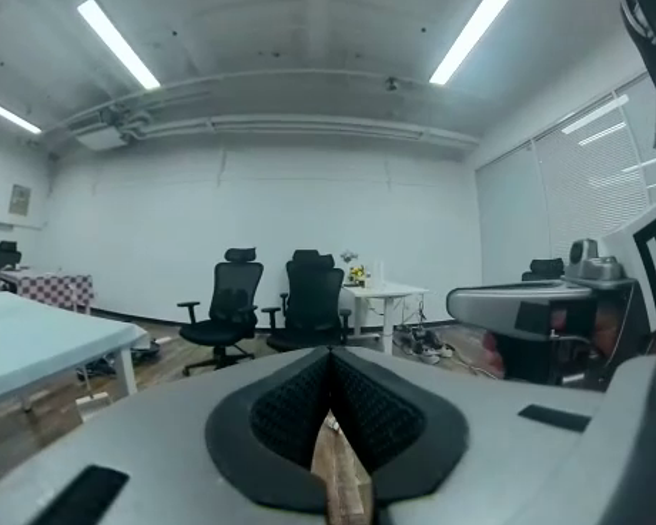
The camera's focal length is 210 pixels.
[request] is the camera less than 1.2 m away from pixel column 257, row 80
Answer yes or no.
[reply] No
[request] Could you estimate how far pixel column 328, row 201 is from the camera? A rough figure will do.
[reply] Around 2.9 m
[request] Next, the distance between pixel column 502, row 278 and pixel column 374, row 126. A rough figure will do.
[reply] Around 2.6 m
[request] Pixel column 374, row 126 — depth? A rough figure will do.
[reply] Around 2.4 m
